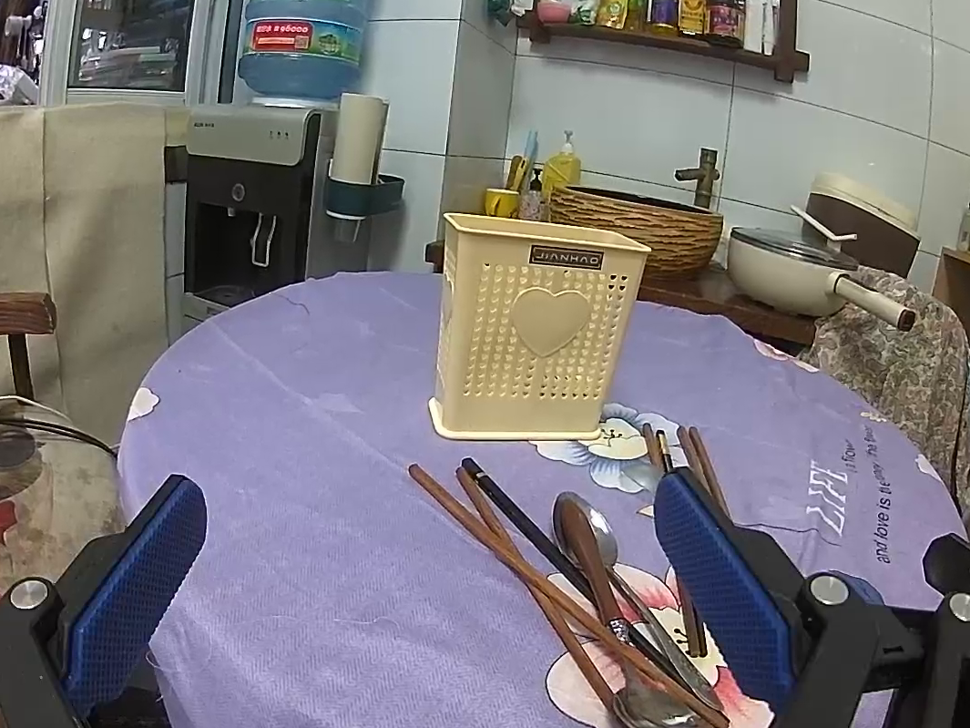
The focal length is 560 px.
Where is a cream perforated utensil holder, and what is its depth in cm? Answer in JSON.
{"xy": [536, 300], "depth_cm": 37.8}
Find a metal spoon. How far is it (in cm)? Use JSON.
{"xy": [652, 715], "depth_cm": 17.4}
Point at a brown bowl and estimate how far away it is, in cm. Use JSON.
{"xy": [683, 234], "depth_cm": 99.4}
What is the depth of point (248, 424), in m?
0.389
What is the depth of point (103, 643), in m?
0.062
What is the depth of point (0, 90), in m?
0.759
